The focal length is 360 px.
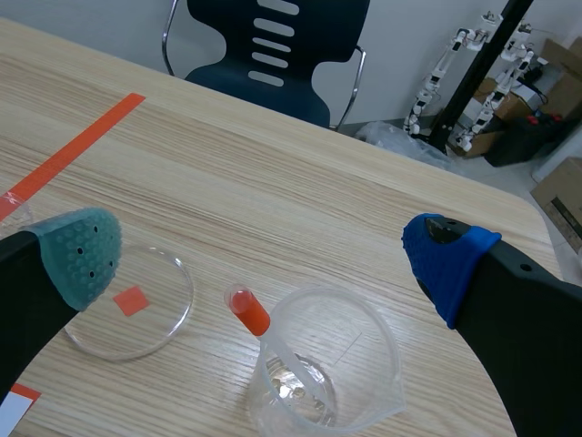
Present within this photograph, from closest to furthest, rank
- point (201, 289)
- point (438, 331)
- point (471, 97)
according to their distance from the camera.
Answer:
1. point (201, 289)
2. point (438, 331)
3. point (471, 97)

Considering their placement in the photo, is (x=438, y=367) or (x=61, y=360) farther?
(x=438, y=367)

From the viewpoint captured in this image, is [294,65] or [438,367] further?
[294,65]

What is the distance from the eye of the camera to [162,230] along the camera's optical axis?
1.032 feet

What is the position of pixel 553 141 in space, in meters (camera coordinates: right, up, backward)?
(1.313, 0.382, -1.796)

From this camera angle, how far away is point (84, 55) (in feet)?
1.500

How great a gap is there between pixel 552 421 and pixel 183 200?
32.1 centimetres

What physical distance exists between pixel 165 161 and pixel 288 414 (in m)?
0.287

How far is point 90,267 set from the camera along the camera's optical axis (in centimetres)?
9.6

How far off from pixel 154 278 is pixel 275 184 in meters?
0.158

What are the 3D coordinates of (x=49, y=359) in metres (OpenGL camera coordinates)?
(-0.164, -0.095, -0.233)

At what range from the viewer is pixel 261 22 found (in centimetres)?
91.2

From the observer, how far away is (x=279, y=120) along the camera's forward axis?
1.496 ft

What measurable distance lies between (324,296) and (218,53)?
3.453 feet

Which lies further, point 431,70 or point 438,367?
point 431,70

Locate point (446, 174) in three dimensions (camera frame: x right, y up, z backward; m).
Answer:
(0.193, 0.054, -0.459)

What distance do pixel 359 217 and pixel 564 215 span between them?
1598mm

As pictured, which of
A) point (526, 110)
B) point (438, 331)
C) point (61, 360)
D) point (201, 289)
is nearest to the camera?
point (61, 360)

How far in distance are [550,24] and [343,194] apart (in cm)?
187.2

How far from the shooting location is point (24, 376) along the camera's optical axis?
0.224 m

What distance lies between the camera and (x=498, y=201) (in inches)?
17.57

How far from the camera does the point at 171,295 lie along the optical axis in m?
0.278

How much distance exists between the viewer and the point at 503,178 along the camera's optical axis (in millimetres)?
1712
